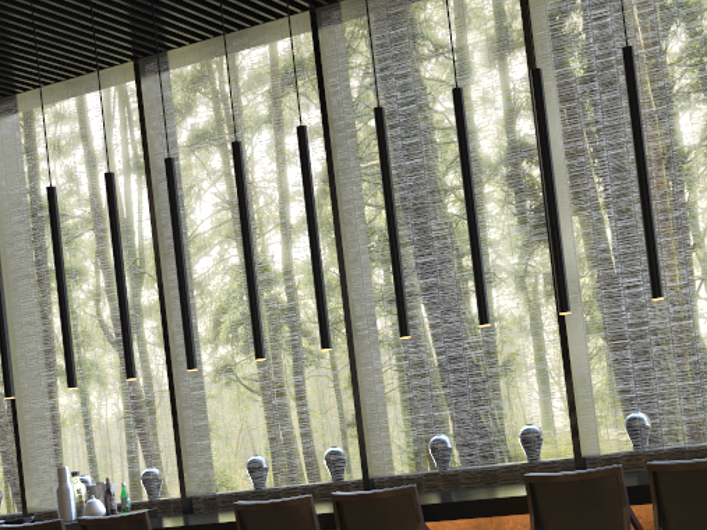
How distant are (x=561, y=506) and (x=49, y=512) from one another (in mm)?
5353

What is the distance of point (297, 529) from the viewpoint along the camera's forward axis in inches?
237

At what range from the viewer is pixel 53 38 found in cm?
872

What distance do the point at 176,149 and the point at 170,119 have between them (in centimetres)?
22

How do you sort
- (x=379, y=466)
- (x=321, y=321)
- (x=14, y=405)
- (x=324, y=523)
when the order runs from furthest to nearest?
(x=14, y=405) > (x=379, y=466) > (x=321, y=321) > (x=324, y=523)

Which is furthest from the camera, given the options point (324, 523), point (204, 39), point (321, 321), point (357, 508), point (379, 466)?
point (204, 39)

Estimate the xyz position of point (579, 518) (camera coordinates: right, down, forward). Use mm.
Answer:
(987, 1109, 5284)

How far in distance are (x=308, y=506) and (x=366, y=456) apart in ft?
7.05

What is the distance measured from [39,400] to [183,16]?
3326 mm

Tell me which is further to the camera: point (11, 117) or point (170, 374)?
point (11, 117)

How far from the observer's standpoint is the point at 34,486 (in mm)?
9619

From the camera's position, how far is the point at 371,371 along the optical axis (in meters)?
8.18

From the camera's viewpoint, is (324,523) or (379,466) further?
(379,466)

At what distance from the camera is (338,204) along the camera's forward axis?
832 centimetres

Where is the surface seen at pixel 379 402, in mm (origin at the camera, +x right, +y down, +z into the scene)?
(174, 907, 8136)

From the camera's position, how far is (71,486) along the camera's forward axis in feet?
25.9

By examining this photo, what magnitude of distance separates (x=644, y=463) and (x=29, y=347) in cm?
505

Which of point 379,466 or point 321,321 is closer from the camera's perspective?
point 321,321

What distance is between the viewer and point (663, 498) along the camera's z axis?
16.7ft

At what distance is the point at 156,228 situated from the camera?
9.08m

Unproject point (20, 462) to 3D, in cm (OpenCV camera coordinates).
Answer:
(-252, 151, 962)

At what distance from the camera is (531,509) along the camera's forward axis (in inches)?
212

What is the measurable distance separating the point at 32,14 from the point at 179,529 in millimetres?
3424
